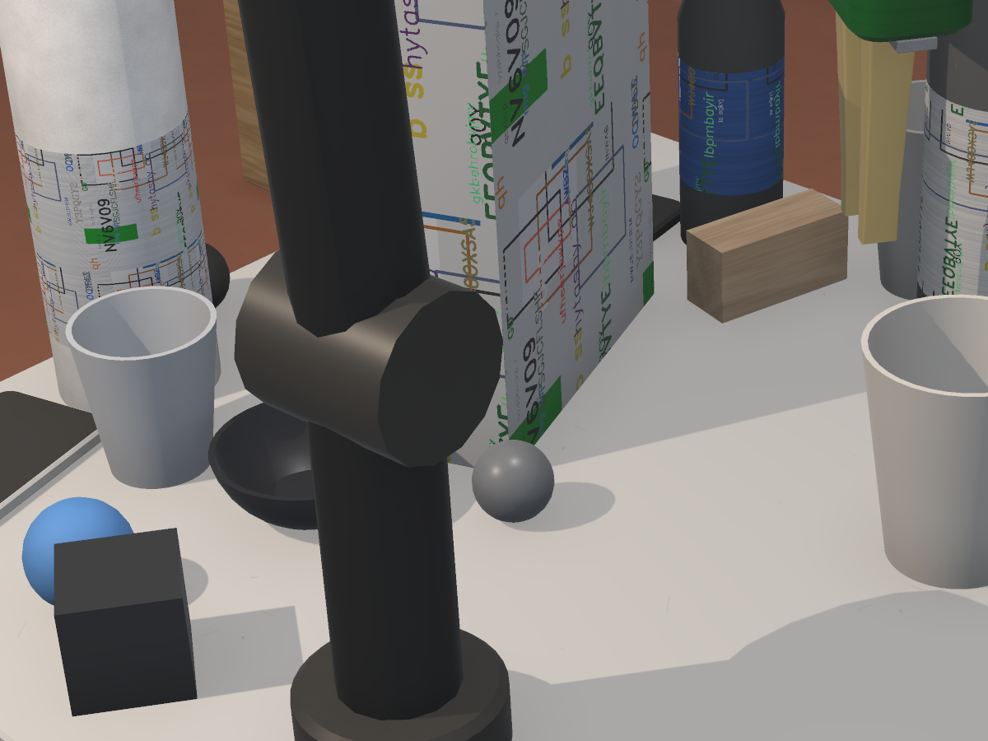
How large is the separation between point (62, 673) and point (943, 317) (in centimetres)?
43.3

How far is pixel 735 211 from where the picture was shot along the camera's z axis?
1359mm

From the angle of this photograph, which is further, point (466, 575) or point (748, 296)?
point (748, 296)

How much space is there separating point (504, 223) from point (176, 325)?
193 millimetres

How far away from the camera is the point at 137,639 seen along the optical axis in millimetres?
1026

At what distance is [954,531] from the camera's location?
1.07 metres

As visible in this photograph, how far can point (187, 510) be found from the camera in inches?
46.30

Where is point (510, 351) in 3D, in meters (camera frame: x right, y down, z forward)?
(0.008, -0.009, 1.158)

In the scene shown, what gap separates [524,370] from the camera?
46.47 inches

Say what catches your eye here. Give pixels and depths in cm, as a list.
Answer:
- cup (151, 392): 115.7 cm
- ball (513, 481): 112.7 cm

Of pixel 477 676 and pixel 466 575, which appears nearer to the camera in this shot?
pixel 477 676

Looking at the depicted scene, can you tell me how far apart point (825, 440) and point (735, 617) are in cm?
15.6

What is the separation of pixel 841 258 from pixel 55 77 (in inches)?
17.85

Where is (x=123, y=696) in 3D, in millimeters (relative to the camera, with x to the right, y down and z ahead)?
(-162, 142, 1039)

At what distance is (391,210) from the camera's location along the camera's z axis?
85.6cm

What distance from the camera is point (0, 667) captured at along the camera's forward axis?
3.523 ft

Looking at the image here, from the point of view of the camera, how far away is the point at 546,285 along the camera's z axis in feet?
3.90
